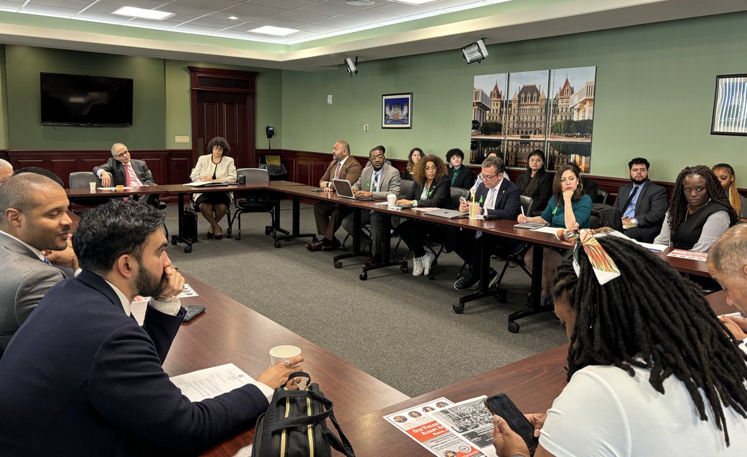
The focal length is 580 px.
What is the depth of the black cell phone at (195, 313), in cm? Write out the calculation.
Opposite edges: (185, 309), (206, 309)
Real span across the line of sight ≈ 8.2 cm
Span in pixels = 206 - 185 = 21 px
Distance from the camera = focal length × real span / span in pixels = 580 × 8.2 / 21 = 226.5 cm
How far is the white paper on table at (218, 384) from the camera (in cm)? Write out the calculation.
Opposite edges: (170, 378), (255, 381)
Real span across the line of sight ≈ 25.2 cm
Span in pixels = √((255 - 170)² + (381 - 378)²) = 85 px
Distance from the camera = focal length × real span / span in pixels = 580 × 25.2 / 85 = 172.0 cm
